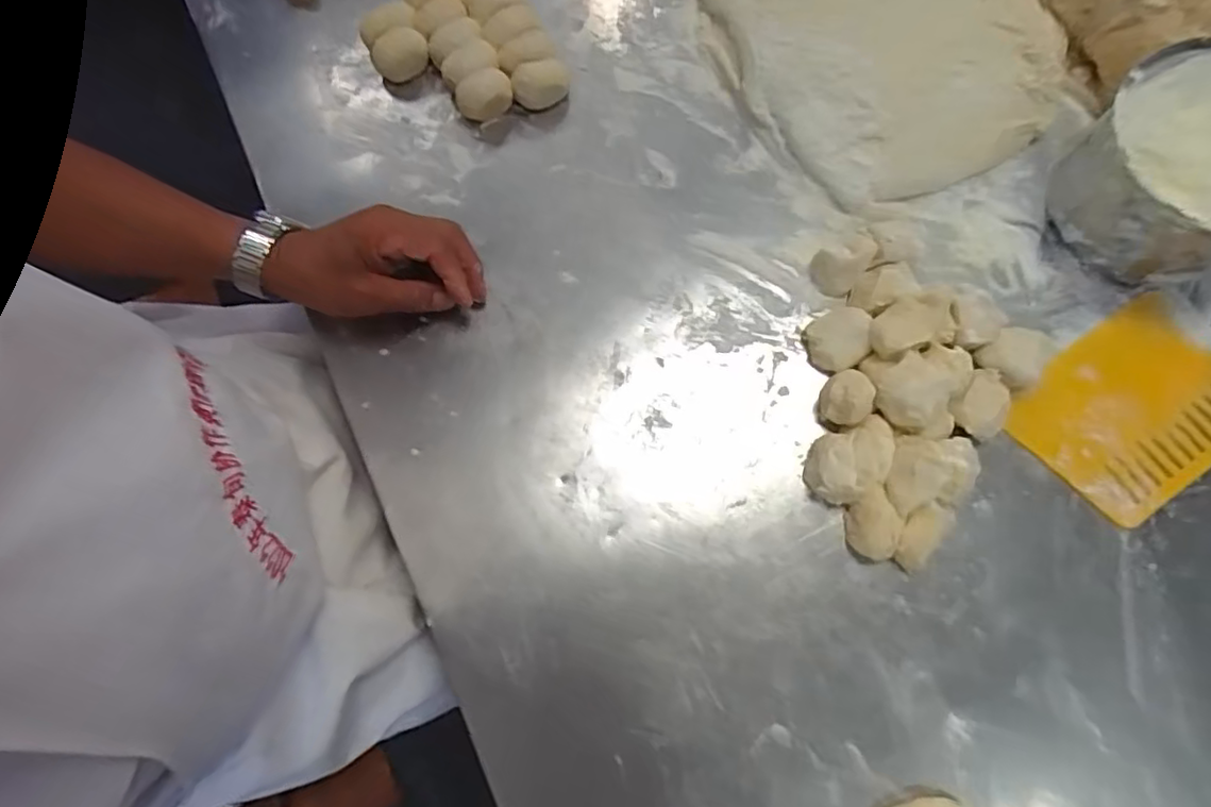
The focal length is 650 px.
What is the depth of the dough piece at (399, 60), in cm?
56.5
